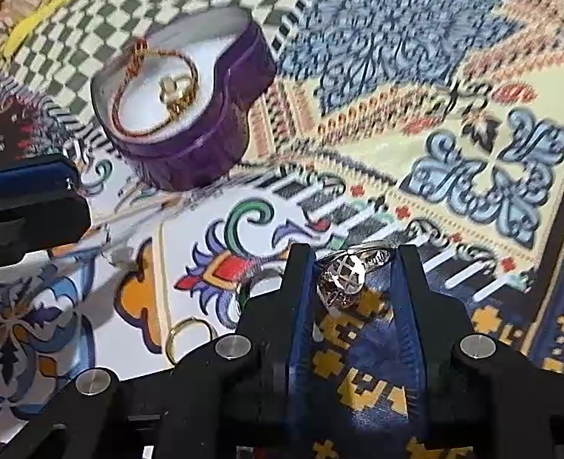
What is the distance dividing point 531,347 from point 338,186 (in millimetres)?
86

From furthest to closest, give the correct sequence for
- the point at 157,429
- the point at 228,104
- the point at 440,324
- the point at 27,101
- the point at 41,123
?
1. the point at 27,101
2. the point at 41,123
3. the point at 228,104
4. the point at 440,324
5. the point at 157,429

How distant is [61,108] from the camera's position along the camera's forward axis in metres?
0.279

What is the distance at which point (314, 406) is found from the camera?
12.6 cm

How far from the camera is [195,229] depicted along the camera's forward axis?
164 millimetres

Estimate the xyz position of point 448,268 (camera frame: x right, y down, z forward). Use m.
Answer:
(0.053, 0.014, 0.141)

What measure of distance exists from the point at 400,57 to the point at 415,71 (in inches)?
0.57

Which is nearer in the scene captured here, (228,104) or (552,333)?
(552,333)

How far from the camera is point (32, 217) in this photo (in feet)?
0.399

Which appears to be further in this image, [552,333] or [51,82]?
[51,82]

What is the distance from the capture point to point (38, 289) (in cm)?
17.0

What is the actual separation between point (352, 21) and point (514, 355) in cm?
20.8

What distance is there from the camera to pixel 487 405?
0.069m

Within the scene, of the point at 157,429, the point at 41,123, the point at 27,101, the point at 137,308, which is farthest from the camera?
the point at 27,101

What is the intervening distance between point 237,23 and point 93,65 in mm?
130

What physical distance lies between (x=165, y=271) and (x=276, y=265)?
4.1cm

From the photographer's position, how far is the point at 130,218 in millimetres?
212

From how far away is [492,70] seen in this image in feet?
0.548

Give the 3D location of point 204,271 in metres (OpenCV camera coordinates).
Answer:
(-0.027, 0.015, 0.156)

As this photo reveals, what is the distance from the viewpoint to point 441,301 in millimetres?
96

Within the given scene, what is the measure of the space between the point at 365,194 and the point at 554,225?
6.9 cm

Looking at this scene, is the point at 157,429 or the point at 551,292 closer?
the point at 157,429

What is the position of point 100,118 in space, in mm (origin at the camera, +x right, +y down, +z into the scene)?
(-95, -53, 217)
